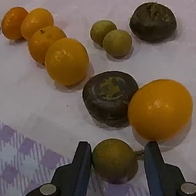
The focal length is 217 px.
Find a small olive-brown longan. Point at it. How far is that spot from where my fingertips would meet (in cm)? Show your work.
Where the fingertips would meet: at (118, 154), depth ~ 12.9 cm
Small olive-brown longan: at (115, 160), depth ~ 11.2 cm
Forward = object depth - fingertip depth = 11.2 - 12.9 = -1.7 cm
Right of the fingertips ~ -0.2 cm
Down from the fingertips ~ -0.1 cm
Distance = sqrt(forward**2 + right**2 + down**2) = sqrt((-1.7)**2 + (-0.2)**2 + (-0.1)**2) = 1.7 cm
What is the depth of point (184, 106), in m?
0.116
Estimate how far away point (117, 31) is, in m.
0.176
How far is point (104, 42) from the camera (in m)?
0.180
